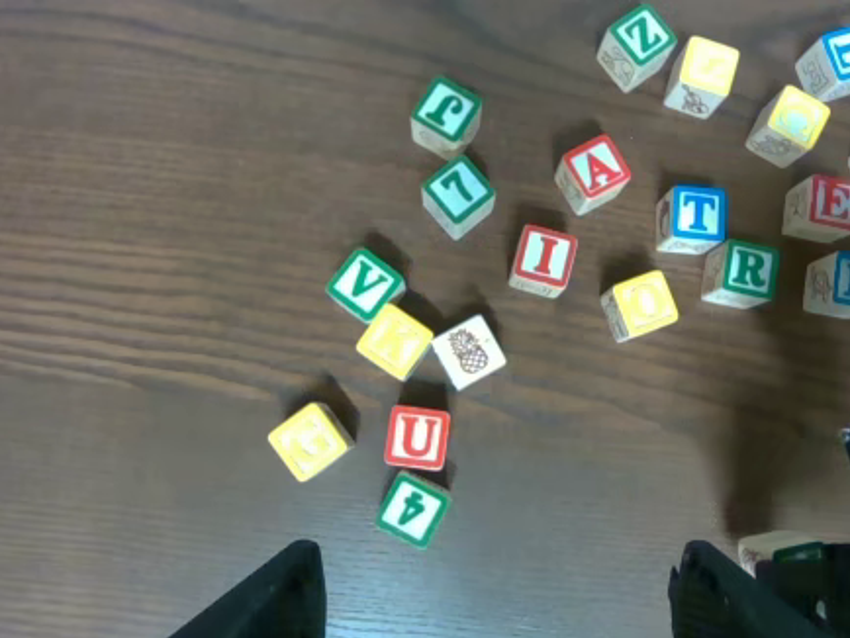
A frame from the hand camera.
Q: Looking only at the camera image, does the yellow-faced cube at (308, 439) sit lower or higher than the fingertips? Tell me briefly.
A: In the camera image, the yellow-faced cube at (308, 439) appears higher than the fingertips.
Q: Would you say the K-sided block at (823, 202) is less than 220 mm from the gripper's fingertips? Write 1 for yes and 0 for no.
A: 0
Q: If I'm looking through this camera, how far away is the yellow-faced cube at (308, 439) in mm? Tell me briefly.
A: Roughly 325 mm.
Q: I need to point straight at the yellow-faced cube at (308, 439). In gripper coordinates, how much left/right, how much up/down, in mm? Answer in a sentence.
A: You'd move 94 mm to the left and 110 mm down.
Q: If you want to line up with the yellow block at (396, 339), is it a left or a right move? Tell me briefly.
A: Left, that's it.
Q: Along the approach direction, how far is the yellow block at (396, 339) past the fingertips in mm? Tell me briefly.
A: 231 mm ahead.
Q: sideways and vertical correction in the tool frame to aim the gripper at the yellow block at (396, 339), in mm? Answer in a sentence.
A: In the gripper's own frame, pointing the fingers straight at the yellow block at (396, 339) calls for a shift of 51 mm to the left and 68 mm down.
